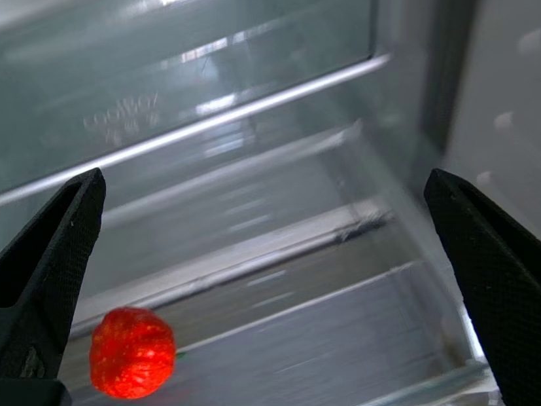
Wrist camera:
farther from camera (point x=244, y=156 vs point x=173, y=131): point x=244, y=156
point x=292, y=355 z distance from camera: 58 cm
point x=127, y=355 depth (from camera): 38 cm
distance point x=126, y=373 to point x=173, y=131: 23 cm
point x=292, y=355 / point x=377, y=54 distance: 39 cm
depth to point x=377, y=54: 43 cm
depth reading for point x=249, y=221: 52 cm
